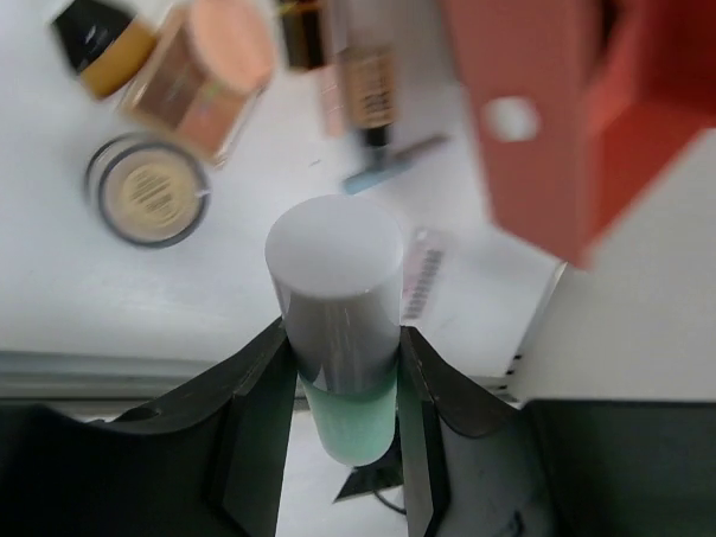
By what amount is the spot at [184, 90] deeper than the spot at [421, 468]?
189 millimetres
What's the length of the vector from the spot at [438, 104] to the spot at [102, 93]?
275 millimetres
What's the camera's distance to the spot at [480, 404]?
81 millimetres
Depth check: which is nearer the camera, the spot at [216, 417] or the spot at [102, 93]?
the spot at [216, 417]
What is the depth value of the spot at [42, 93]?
234 millimetres
